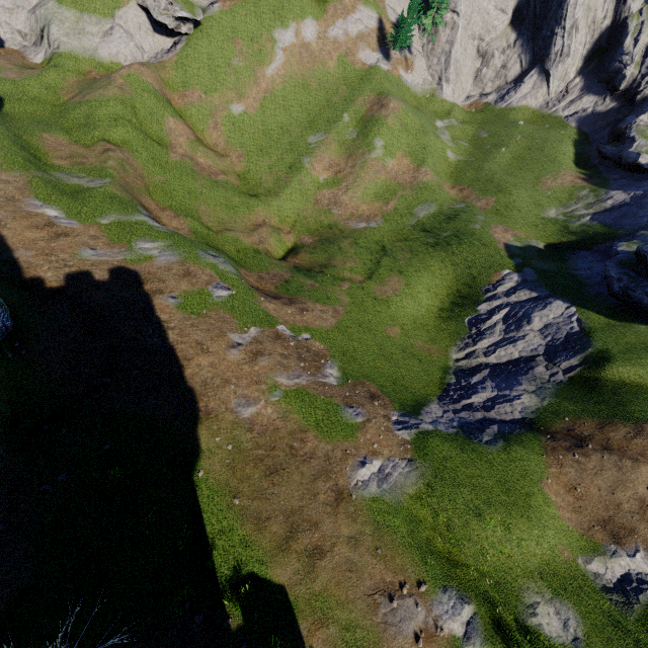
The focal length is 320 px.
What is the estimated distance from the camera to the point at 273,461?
1739 cm

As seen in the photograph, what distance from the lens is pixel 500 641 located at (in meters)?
14.4

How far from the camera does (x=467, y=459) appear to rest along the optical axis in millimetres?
20391

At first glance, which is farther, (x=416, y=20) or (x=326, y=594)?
(x=416, y=20)

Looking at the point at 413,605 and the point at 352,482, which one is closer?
the point at 413,605

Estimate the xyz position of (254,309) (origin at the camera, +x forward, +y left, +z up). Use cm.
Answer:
(2558, 548, 116)

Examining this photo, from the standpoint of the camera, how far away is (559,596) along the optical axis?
1612 cm

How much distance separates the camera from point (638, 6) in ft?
165

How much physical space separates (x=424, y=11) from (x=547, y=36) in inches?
828

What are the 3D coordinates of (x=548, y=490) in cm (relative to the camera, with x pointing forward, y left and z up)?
(1961, -1357, -1008)

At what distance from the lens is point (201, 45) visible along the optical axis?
143 feet

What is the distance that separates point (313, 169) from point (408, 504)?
42005 millimetres

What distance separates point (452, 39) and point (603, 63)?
24887 millimetres

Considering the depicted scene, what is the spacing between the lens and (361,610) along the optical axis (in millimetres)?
13641

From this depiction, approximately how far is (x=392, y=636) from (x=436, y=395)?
16947 millimetres

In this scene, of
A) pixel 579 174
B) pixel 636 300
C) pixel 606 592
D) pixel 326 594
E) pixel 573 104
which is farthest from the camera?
pixel 573 104

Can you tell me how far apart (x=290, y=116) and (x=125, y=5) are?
23.2 metres

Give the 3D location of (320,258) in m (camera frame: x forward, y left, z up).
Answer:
(38.16, 0.42, 7.69)

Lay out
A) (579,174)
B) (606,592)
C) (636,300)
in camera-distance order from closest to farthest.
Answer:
1. (606,592)
2. (636,300)
3. (579,174)

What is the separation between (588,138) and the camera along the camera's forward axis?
173ft

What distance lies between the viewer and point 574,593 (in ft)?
53.4

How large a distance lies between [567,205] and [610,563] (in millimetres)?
45147

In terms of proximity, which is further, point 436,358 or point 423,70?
point 423,70
